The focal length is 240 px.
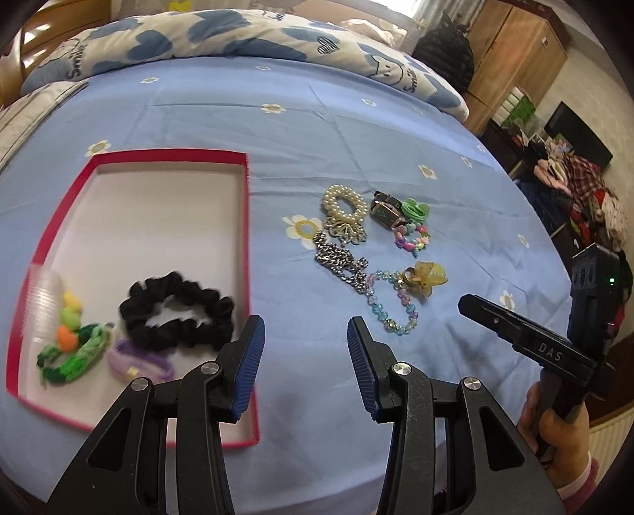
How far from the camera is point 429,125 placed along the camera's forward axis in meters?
0.663

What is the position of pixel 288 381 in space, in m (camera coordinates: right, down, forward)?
(-0.013, 0.088, 0.163)

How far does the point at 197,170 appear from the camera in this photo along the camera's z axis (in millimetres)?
261

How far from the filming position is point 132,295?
0.149m

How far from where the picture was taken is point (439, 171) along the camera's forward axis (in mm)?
459

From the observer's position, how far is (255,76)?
1.600 ft

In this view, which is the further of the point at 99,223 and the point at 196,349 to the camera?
the point at 99,223

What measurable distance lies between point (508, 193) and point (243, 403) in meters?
0.940

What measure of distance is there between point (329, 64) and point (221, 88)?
47.8 centimetres

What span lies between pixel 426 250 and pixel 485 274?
127 millimetres

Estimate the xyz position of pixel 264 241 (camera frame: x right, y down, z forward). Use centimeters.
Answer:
(-3.9, -1.9, 23.3)

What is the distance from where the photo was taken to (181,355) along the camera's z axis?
5.89 inches

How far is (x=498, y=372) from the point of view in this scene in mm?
206

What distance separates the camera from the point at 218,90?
1.308ft

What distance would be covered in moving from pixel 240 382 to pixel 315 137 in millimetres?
389

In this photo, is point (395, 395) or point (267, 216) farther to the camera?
point (267, 216)

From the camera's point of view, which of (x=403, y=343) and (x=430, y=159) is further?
(x=430, y=159)
